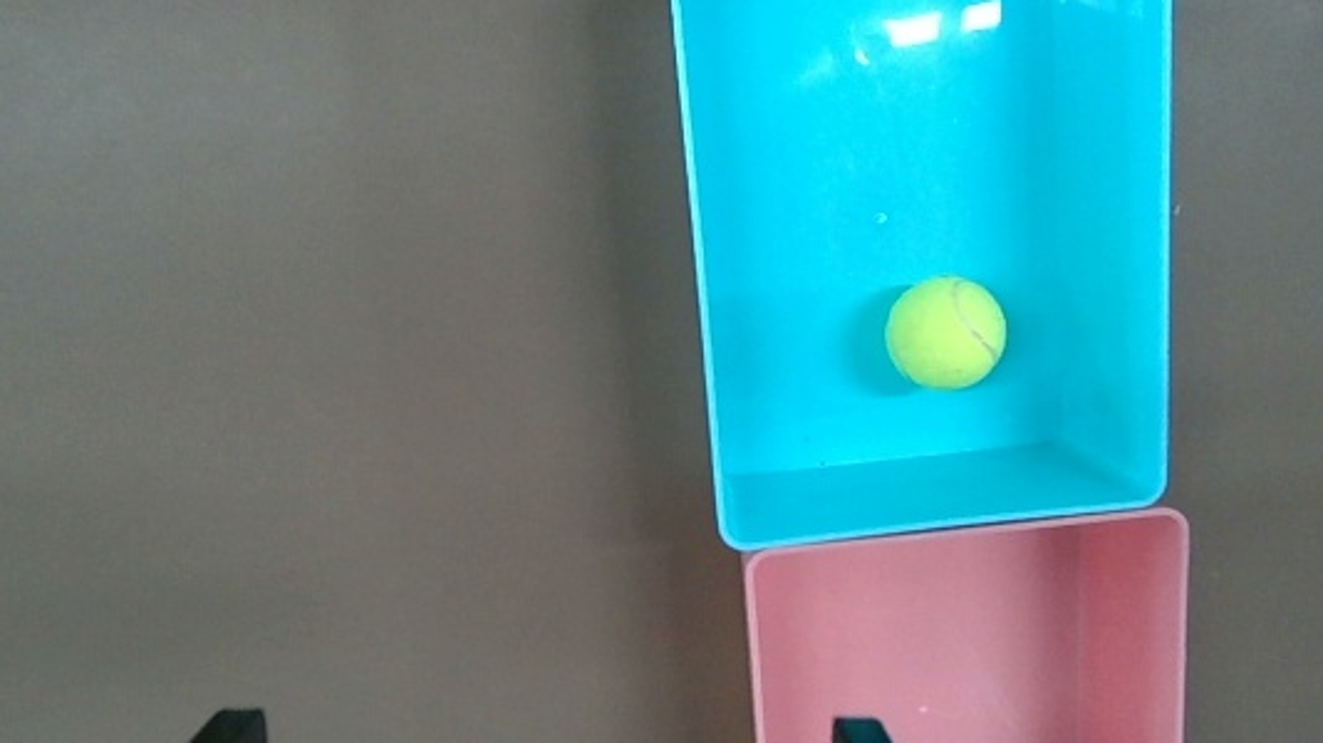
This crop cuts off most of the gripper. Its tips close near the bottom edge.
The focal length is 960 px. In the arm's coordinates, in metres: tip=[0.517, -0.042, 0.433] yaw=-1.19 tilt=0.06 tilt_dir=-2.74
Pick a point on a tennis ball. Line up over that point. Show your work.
Tennis ball: pixel (947, 323)
Where the gripper would land: (595, 367)
Offset right in the picture ≈ 0.195 m
Offset up in the picture ≈ 0.031 m
Picture right, in the arm's axes = (cos(yaw), sin(yaw)) = (cos(-1.19), sin(-1.19)) = (0.372, -0.928)
Picture up, in the arm's axes = (-sin(yaw), cos(yaw)) = (0.928, 0.372)
Move = offset right · picture right + offset up · picture up = 0.195 · (0.372, -0.928) + 0.031 · (0.928, 0.372) = (0.101, -0.169) m
Goal = tip + move = (0.517, -0.042) + (0.101, -0.169) = (0.618, -0.211) m
Length of the move = √(0.101² + (-0.169)²) = 0.197 m
Lined up to begin with (within 0.02 m)? 0.197 ≥ 0.02, so no
